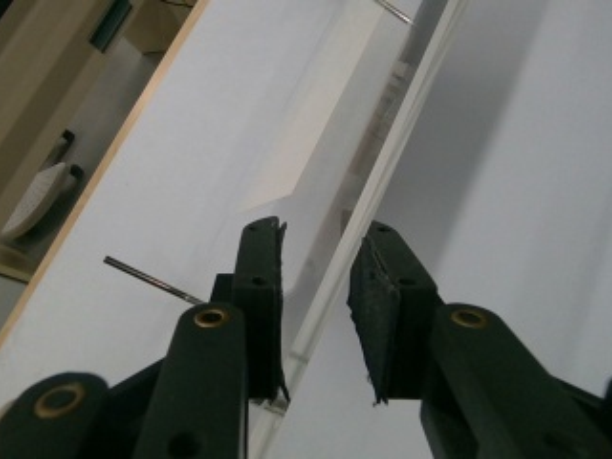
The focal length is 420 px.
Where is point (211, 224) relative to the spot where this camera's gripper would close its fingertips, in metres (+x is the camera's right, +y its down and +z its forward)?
(-0.078, -0.011, 0.221)

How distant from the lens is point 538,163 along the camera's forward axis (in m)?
0.231

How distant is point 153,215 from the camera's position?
1.242 feet

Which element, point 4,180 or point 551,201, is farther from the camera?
point 4,180

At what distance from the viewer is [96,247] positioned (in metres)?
0.403

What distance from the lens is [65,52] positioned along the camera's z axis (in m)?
1.276

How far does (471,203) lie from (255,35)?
29.8 centimetres

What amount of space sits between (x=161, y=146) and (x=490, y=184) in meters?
0.318

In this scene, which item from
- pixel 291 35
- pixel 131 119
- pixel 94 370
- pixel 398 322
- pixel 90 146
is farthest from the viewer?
pixel 90 146

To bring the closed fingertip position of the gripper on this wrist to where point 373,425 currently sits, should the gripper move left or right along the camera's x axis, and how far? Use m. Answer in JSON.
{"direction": "right", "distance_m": 0.033}

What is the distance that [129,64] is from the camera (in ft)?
6.646

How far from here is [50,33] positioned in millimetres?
1229

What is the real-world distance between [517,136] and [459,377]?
0.711 ft

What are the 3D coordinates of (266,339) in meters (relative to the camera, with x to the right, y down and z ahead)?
(-0.008, 0.021, 0.079)

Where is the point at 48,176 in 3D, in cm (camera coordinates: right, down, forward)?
(-110.5, -22.6, 169.5)

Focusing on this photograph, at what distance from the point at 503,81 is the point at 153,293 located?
0.293 metres

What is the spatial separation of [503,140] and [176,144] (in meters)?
0.294

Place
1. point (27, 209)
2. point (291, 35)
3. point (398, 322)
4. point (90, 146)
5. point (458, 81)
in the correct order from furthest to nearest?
point (90, 146)
point (27, 209)
point (291, 35)
point (458, 81)
point (398, 322)

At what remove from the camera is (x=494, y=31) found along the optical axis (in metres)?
0.282

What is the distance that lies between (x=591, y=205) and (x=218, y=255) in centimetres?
23.2

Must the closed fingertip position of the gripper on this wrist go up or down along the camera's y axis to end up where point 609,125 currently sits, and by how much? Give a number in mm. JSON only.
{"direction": "up", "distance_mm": 61}

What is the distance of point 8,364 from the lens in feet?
1.287

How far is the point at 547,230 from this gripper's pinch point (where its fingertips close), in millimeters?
156

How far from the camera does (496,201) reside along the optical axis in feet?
0.764

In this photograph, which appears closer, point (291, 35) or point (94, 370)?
point (94, 370)

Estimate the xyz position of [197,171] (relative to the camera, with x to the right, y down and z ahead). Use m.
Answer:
(-0.099, -0.053, 0.374)
